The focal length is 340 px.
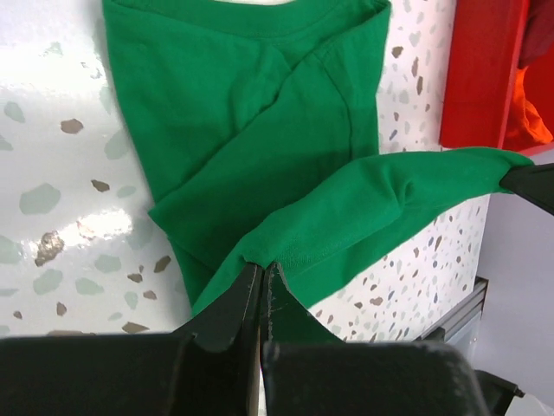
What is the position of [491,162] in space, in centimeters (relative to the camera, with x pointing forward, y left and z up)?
(23.5, -14.7, 3.4)

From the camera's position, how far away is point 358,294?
1.326ft

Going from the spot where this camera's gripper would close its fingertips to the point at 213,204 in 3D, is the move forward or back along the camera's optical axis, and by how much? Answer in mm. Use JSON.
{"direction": "forward", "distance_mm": 84}

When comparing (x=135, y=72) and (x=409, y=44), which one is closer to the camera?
(x=135, y=72)

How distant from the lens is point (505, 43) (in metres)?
0.353

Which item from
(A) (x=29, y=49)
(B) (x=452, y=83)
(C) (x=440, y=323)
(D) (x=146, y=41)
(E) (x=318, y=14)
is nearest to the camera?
(A) (x=29, y=49)

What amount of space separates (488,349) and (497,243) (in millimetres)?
252

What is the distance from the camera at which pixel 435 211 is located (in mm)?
226

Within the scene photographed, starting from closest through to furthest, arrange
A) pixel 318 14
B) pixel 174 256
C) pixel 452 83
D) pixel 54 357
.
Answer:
pixel 54 357 → pixel 174 256 → pixel 318 14 → pixel 452 83

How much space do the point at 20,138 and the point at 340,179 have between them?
16.8 cm

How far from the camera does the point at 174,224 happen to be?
21.9cm

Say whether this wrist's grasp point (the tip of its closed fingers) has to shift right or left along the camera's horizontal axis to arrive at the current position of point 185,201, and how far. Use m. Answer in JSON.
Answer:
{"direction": "left", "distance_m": 0.055}

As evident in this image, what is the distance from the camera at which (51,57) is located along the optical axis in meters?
0.168

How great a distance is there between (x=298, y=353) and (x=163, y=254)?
0.216m

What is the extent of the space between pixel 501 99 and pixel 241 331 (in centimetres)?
41.2

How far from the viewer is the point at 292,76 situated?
0.258 m

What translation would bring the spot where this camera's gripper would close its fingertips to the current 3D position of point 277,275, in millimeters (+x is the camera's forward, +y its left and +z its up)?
(-28, -6, 2)

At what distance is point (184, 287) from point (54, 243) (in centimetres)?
9.1

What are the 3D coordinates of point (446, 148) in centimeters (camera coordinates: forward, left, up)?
(45.5, -22.2, 8.4)

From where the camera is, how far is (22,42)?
16.0cm

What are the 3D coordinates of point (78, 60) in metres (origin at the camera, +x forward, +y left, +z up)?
(0.175, 0.107, 0.079)

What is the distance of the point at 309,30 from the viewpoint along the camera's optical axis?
26.1 cm

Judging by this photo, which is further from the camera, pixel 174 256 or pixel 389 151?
pixel 389 151

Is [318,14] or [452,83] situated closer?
[318,14]

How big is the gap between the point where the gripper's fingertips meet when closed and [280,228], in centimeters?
2.7

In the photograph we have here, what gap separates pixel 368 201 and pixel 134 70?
0.498ft

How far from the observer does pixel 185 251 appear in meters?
0.230
